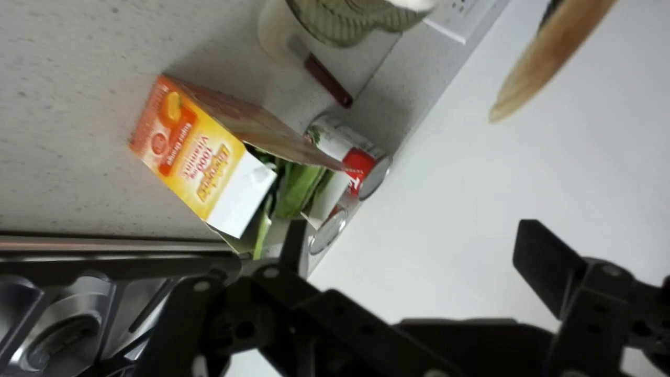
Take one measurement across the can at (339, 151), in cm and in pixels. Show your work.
Actual span: about 12.4 cm
Opposite edges: (307, 127), (381, 182)
Apparent span = sqrt((381 - 307)^2 + (182 - 127)^2) = 92 px
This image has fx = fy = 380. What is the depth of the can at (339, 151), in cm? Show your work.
Depth = focal length * actual span / apparent span = 380 * 12.4 / 92 = 51.2 cm
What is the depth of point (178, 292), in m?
0.104
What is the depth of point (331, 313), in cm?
8.9
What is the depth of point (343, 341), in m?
0.080
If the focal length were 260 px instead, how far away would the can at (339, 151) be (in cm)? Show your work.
Depth = focal length * actual span / apparent span = 260 * 12.4 / 92 = 35.0 cm
